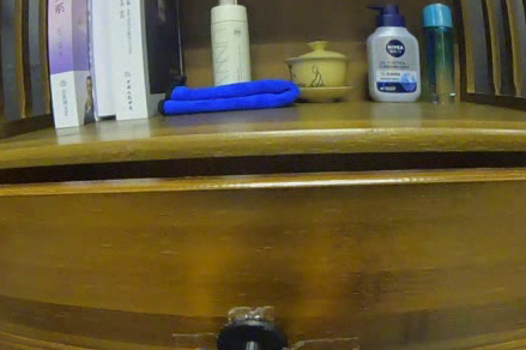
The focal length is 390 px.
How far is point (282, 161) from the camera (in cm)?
20.7
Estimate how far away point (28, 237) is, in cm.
15.2
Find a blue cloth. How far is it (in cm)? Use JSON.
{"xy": [259, 94], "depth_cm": 38.0}
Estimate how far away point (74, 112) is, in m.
0.356
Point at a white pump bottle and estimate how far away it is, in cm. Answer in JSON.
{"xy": [227, 16], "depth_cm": 40.0}
